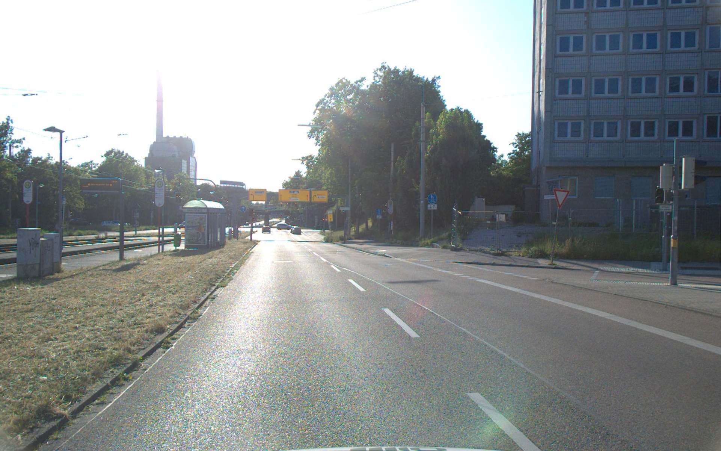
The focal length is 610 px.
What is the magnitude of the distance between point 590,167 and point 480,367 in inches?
1452

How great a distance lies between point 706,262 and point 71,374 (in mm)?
23296

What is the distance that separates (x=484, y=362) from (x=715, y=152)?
38.7 meters

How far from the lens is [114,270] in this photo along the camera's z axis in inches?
778

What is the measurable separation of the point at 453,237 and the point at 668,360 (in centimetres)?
2835

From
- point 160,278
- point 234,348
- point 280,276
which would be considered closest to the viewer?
point 234,348

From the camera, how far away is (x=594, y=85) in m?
40.4

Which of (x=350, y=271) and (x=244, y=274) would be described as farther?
(x=350, y=271)

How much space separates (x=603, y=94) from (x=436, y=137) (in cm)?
1269

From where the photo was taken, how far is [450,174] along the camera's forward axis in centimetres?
4267

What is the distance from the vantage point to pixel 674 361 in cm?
670

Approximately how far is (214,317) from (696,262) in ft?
65.2

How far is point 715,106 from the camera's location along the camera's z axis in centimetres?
3870

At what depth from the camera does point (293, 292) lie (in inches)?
545

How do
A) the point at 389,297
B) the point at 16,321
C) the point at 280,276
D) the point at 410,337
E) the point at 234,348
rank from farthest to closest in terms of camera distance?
the point at 280,276 → the point at 389,297 → the point at 16,321 → the point at 410,337 → the point at 234,348

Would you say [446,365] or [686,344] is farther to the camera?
[686,344]

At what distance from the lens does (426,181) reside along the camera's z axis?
148 feet

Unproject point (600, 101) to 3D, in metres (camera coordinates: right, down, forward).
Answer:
(15.20, -7.48, 39.43)

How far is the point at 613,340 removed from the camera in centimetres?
791

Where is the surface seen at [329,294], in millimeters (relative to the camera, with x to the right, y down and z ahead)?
(-808, 1528, 13349)

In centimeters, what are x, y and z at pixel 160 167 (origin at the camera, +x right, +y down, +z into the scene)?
(-1155, -290, 3399)

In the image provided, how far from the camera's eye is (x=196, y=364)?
678 centimetres

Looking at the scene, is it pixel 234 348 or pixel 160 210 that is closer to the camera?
pixel 234 348
